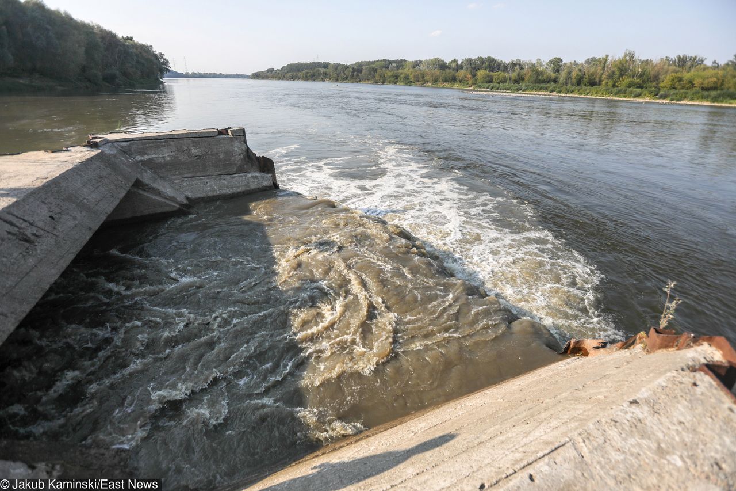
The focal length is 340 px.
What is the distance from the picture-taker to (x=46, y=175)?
17.0 feet

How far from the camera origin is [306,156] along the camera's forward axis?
1719cm

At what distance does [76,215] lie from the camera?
5078mm

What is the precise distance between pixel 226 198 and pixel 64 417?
24.3ft

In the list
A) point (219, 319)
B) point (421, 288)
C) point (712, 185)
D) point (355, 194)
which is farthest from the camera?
point (712, 185)

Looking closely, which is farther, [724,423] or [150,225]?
[150,225]

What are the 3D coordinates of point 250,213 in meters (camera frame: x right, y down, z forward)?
(-3.27, -0.88, 9.41)

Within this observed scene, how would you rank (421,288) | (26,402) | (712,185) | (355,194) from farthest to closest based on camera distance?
1. (712,185)
2. (355,194)
3. (421,288)
4. (26,402)

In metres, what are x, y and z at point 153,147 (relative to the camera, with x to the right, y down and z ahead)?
(-5.54, -2.53, 8.77)

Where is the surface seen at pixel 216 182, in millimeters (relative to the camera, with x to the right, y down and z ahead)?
(-4481, -1871, 10016)

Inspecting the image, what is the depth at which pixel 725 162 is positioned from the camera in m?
19.1

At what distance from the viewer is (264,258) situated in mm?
7180

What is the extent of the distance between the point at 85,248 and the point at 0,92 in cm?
4808

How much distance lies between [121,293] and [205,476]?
3.94 meters

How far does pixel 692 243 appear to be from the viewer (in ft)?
31.2

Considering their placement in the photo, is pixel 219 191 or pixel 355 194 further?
pixel 355 194

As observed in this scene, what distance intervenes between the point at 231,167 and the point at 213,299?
19.0ft

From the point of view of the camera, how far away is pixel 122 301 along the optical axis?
18.5ft

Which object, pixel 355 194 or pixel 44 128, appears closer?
pixel 355 194

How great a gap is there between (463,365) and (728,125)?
162ft

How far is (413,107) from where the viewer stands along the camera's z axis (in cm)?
4381

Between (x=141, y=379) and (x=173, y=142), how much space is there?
22.9ft

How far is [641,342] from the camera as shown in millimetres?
3473
